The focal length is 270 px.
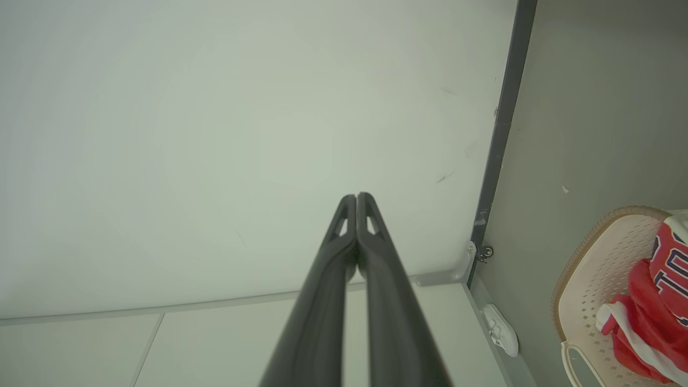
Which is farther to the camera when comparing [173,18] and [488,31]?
[488,31]

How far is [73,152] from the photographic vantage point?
62.4 cm

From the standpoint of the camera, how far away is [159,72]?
21.76 inches

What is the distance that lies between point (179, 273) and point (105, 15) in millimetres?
745

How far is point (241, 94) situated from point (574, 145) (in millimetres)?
721

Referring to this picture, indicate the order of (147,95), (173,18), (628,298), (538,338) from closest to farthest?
1. (628,298)
2. (173,18)
3. (147,95)
4. (538,338)

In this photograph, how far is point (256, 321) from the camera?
91.2 cm

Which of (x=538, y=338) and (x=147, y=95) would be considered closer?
(x=147, y=95)

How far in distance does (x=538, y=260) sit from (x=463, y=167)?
1.031 feet

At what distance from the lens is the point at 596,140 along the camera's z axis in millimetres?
479

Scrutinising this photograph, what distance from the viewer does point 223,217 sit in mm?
785

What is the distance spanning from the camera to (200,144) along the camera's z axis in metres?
0.652

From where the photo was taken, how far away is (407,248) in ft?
3.154

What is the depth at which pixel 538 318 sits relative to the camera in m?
0.708

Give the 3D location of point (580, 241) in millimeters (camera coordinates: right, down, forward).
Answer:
(501, 104, 544)

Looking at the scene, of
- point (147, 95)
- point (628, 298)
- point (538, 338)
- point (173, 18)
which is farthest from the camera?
point (538, 338)

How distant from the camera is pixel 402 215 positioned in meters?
0.869

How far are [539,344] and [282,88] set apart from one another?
95.7cm

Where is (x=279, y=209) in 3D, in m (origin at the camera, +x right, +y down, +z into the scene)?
(-0.189, 0.052, 0.791)

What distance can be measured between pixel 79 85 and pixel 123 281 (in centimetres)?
65.5

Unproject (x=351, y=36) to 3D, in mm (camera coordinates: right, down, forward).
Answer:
(17, -331, 562)

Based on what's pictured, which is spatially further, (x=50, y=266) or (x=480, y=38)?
(x=50, y=266)

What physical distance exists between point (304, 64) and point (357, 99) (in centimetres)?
14.5
